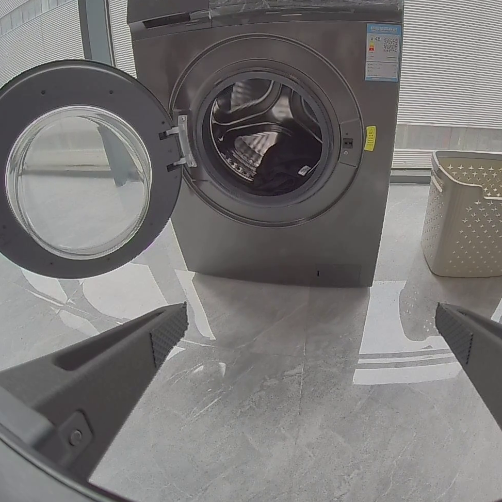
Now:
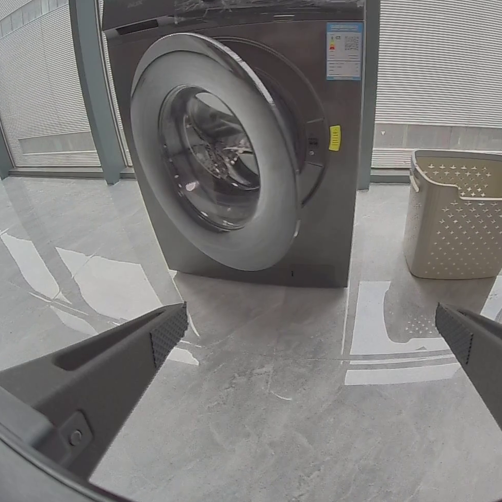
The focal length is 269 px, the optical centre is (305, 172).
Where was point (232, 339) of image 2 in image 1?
[259, 341]
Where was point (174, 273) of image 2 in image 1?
[192, 275]
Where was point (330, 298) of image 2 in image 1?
[355, 298]
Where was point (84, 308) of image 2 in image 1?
[92, 311]
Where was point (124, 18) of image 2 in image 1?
[151, 11]
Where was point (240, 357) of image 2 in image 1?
[269, 359]
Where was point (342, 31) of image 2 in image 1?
[381, 32]
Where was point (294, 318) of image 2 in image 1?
[320, 318]
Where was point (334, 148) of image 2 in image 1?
[368, 148]
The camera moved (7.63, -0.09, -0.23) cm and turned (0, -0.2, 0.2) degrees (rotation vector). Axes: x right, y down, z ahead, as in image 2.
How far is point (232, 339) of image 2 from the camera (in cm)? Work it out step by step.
Match in image 1: (259, 341)
Lens distortion: too large to triangulate
Estimated depth ≈ 61.5 cm
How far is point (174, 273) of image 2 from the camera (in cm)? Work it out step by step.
Match in image 1: (192, 275)
Lens distortion: too large to triangulate
Estimated depth ≈ 81.8 cm
